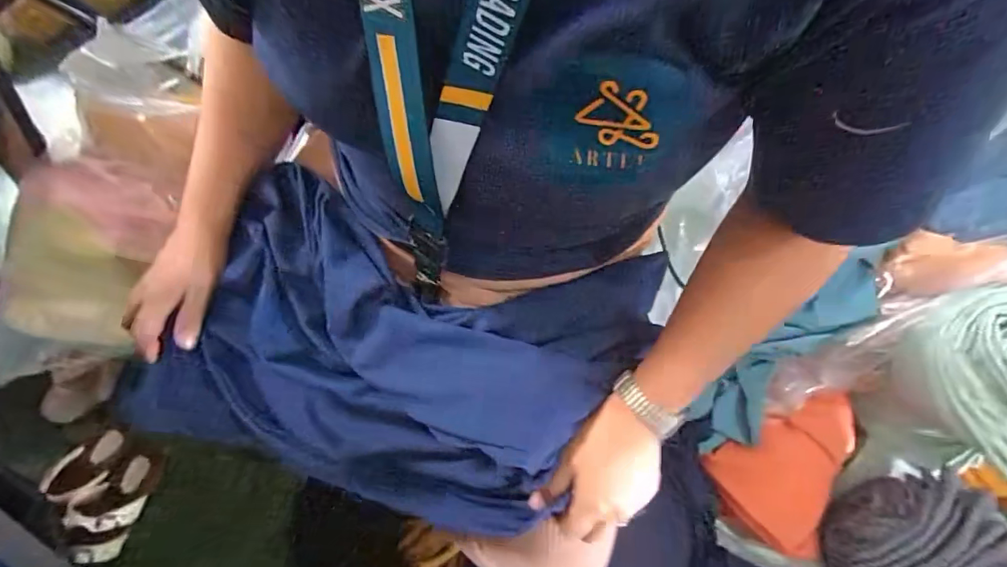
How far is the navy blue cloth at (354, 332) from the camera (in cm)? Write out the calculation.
Edge pixels: (239, 211), (651, 343)
True size ~ 38.8 cm
Size in the image = sqrt((651 - 239)**2 + (343 - 211)**2) = 433 px
Focal length ~ 460 px
Distance from the camera = focal length * true size / size in the image = 460 * 38.8 / 433 = 41.2 cm
